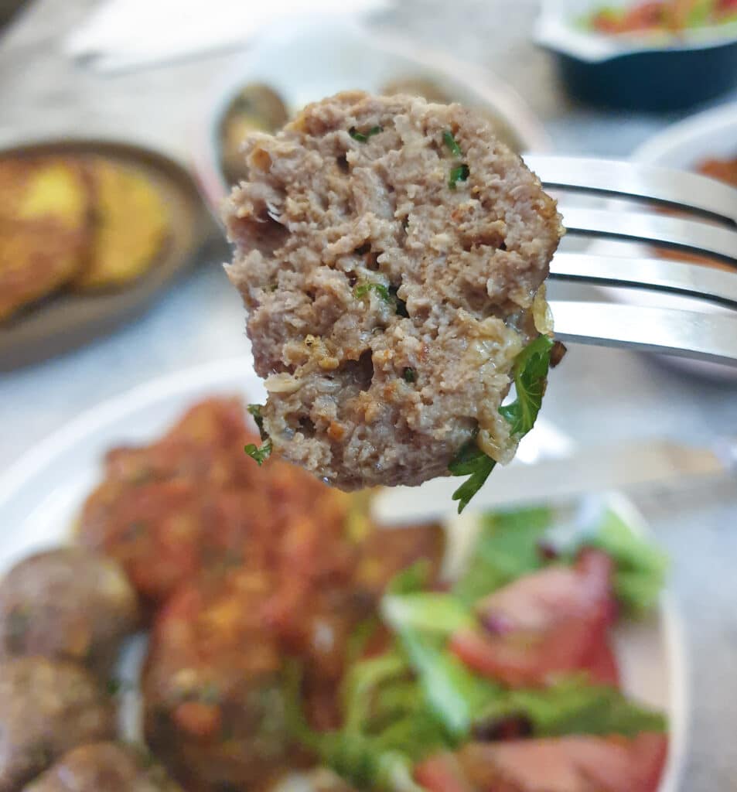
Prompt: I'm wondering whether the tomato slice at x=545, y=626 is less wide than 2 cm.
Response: No.

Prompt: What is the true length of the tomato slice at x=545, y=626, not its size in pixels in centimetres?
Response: 5.8 cm.

